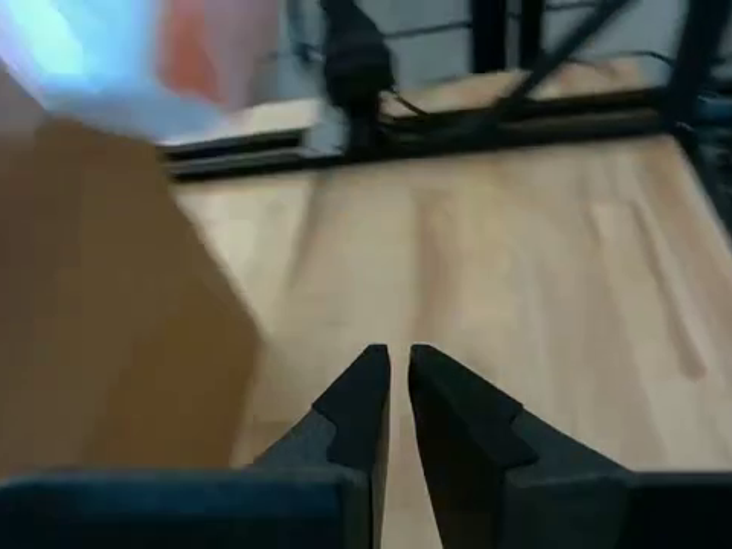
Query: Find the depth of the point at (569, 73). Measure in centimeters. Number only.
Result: 70.6
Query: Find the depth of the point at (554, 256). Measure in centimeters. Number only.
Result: 50.8
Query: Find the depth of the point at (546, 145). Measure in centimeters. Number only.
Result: 62.6
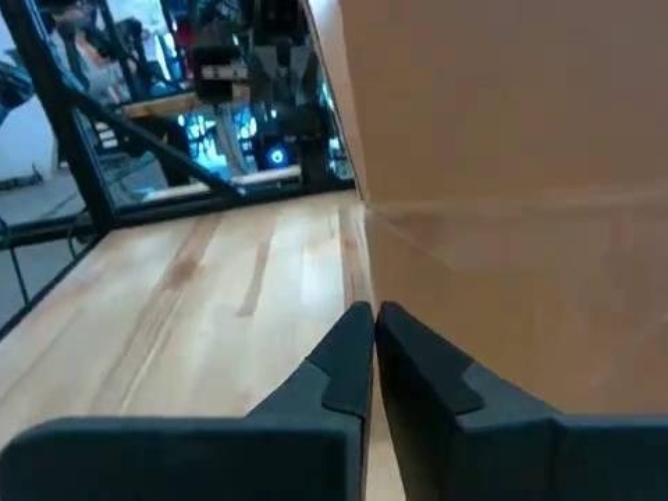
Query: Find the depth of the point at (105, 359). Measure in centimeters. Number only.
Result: 41.3
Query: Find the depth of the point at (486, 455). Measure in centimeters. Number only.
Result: 4.7
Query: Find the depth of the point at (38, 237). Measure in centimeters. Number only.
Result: 63.5
